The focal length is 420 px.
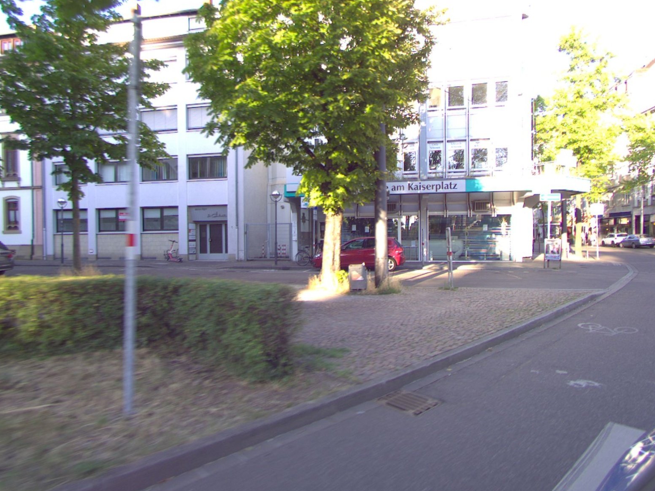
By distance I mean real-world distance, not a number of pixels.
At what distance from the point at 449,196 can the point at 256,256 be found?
11875mm

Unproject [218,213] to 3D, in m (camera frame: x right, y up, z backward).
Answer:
(-6.48, 1.82, -24.70)

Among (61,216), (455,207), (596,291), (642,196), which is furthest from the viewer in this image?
(642,196)

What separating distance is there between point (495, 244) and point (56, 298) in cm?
2490

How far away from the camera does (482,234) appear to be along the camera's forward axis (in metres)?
27.0

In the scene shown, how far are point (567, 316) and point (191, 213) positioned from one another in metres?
21.3

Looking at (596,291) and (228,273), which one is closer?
(596,291)

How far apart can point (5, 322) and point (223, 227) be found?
21.0m

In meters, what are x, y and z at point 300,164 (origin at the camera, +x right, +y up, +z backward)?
(-0.77, 2.26, -12.07)

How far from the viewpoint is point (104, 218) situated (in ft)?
88.0

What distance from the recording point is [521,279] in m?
13.6

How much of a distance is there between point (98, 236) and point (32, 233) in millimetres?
4846

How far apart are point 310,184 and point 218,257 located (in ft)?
51.0

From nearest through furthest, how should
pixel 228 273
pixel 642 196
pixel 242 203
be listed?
pixel 228 273 → pixel 242 203 → pixel 642 196

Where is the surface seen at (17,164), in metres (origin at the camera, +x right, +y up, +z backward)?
(-20.30, 5.07, -26.37)

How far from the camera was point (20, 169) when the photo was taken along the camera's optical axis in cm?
2640

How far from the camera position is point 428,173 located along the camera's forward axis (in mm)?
22737

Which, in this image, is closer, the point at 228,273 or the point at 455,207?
the point at 228,273

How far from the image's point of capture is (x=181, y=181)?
80.7 ft

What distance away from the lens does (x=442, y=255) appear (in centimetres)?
2533

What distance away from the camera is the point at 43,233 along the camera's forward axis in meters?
26.2

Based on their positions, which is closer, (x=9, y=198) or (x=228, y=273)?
(x=228, y=273)

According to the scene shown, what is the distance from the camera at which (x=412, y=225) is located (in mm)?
27358
